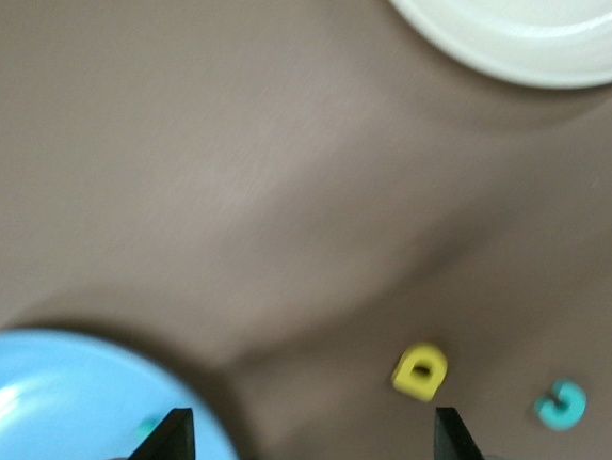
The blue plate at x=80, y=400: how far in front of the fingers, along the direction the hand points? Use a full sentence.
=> The axial distance from the jaws to the blue plate is 4.9 centimeters.
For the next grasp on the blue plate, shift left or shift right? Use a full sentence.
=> Horizontally, the blue plate is offset from the gripper to the left.
